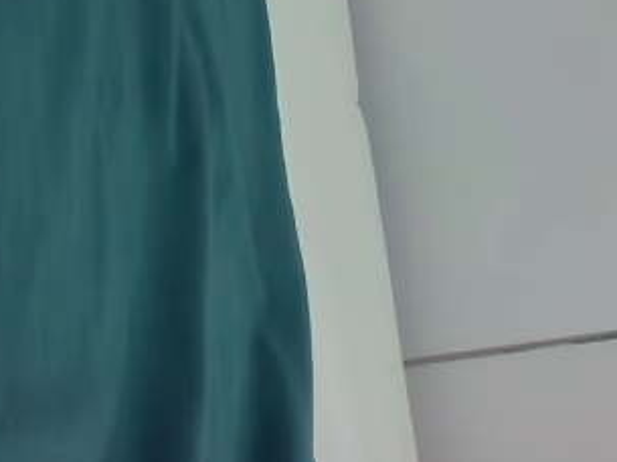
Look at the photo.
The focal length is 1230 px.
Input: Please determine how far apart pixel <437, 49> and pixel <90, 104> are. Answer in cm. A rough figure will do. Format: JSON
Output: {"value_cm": 62}
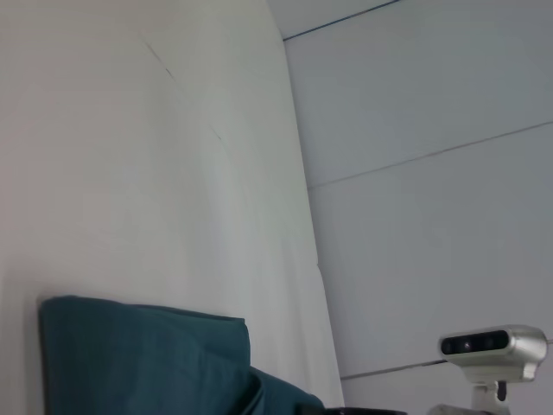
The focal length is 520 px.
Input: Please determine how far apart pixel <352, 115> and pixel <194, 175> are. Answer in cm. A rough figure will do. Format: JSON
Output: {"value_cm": 68}
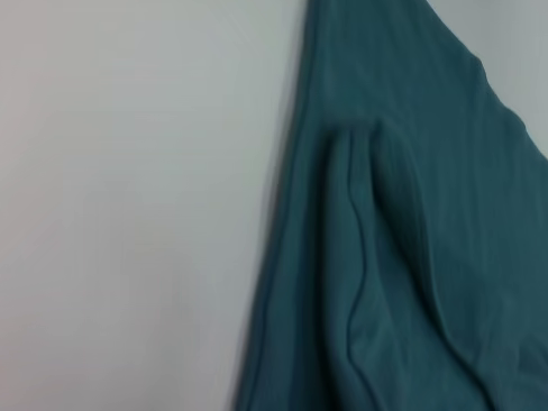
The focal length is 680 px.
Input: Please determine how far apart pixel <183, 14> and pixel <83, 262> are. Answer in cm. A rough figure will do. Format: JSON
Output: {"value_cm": 12}
